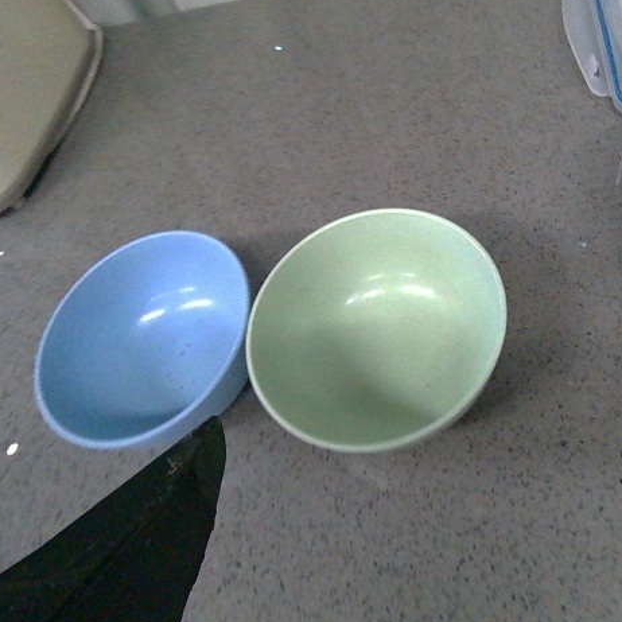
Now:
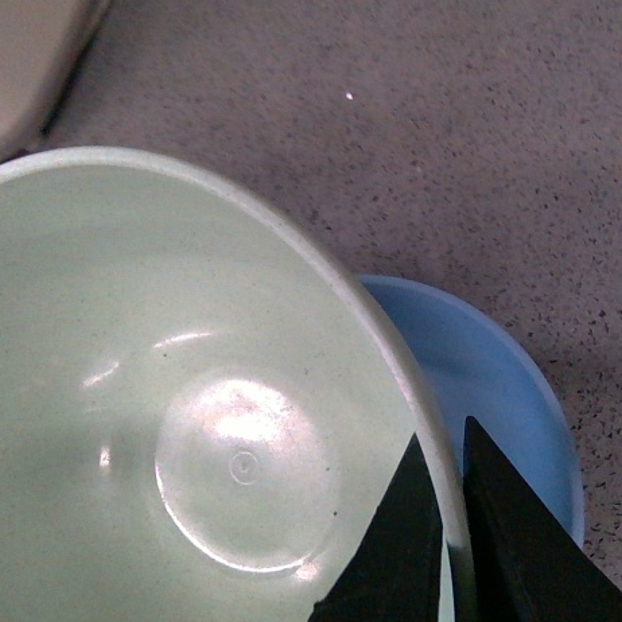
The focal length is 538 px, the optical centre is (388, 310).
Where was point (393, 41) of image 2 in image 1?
[227, 129]
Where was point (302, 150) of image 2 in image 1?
[170, 189]
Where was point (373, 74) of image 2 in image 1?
[214, 147]
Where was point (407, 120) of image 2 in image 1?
[227, 168]
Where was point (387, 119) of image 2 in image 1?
[217, 169]
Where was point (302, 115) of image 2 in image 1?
[173, 171]
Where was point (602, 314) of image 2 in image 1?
hidden
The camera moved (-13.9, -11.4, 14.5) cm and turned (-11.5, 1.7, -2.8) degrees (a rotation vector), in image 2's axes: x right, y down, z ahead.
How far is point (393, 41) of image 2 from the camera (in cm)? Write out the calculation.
Match in image 1: (227, 129)
Lens distortion: small
Corrected for the turn = (227, 129) rotated by (11.5, -1.7, 2.8) degrees = (206, -14)
Shift in x = 206 - 393 = -187 px
Pixels from centre = 206 - 388 = -182 px
Depth = (focal length * move right - pixels from centre * move ahead) / shift = (538 * (-13.9) - (-182) * 14.5) / (-187) = (-7478.2 - (-2639)) / (-187) = -4839.2 / (-187) = 25.9 cm
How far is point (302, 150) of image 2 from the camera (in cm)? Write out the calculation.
Match in image 1: (170, 189)
Lens distortion: small
Corrected for the turn = (170, 189) rotated by (11.5, -1.7, 2.8) degrees = (144, 54)
Shift in x = 144 - 302 = -158 px
Pixels from centre = 144 - 388 = -244 px
Depth = (focal length * move right - pixels from centre * move ahead) / shift = (538 * (-13.9) - (-244) * 14.5) / (-158) = (-7478.2 - (-3538)) / (-158) = -3940.2 / (-158) = 24.9 cm
